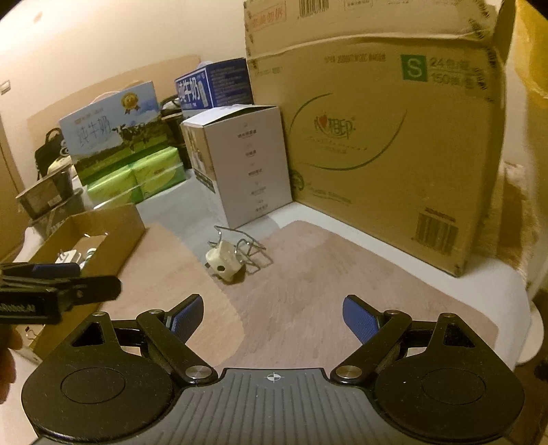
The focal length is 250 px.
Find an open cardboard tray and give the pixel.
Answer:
(113, 224)

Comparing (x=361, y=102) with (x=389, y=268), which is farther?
(x=389, y=268)

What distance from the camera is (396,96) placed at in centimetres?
22.1

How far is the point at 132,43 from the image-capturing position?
1.175 metres

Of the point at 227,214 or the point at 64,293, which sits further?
the point at 227,214

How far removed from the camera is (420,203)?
0.875ft

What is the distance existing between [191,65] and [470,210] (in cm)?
195.7

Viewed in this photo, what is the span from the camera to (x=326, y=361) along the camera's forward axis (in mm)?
222

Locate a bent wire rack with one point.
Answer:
(248, 244)

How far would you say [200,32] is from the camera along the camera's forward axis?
1367mm

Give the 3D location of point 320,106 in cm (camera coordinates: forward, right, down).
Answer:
(31.4, 6.3, -17.8)

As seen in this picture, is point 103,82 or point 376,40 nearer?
point 376,40

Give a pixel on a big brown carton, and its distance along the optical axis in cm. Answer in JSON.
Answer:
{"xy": [383, 137], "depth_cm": 26.3}

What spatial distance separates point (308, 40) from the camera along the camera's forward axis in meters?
0.265

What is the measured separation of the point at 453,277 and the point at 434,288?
0.120 feet

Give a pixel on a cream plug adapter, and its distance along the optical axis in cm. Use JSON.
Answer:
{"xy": [224, 262], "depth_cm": 31.1}

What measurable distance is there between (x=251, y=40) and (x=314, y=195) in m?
0.301

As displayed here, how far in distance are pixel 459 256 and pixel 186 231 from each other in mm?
432

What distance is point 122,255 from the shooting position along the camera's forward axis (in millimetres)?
395

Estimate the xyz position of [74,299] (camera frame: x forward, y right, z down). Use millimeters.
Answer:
(124, -129, 40)

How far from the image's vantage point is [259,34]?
0.325m

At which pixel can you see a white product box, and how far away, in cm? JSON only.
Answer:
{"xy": [246, 161], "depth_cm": 38.7}
